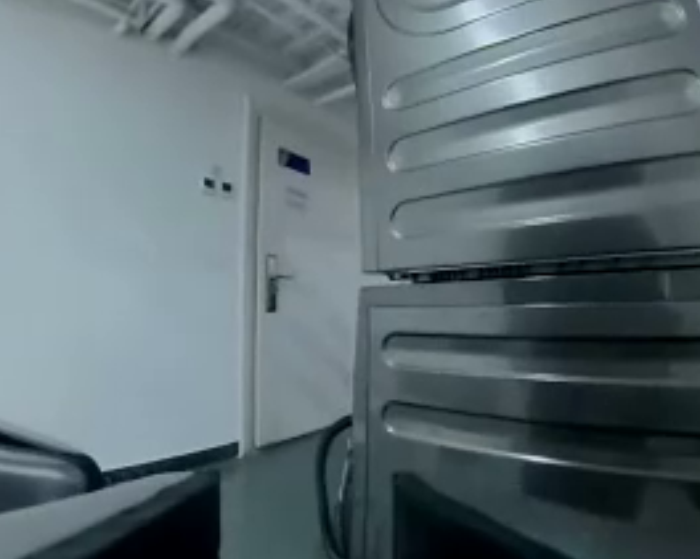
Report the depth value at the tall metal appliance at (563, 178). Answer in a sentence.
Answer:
It's about 1.3 ft away.
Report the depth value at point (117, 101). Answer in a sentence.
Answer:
It's about 5.2 ft away.
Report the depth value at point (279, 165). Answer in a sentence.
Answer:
It's about 7.7 ft away.
